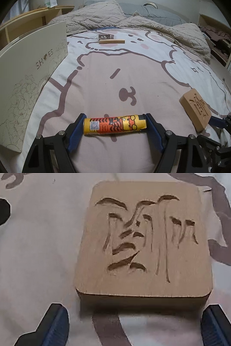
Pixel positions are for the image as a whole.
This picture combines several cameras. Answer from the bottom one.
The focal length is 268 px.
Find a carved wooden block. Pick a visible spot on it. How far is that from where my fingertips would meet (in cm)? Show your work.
Where the fingertips would meet: pixel (137, 316), depth ≈ 12.9 cm
Carved wooden block: pixel (144, 243), depth ≈ 12.6 cm
Ahead = object depth − fingertip depth = 12.6 − 12.9 = -0.3 cm
Right of the fingertips ≈ 0.3 cm
Down from the fingertips ≈ -3.6 cm
Distance = √(ahead² + right² + down²) = √((-0.3)² + 0.3² + (-3.6)²) = 3.6 cm
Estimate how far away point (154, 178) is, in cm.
18.0
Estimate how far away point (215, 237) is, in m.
0.143
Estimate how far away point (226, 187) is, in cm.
16.9
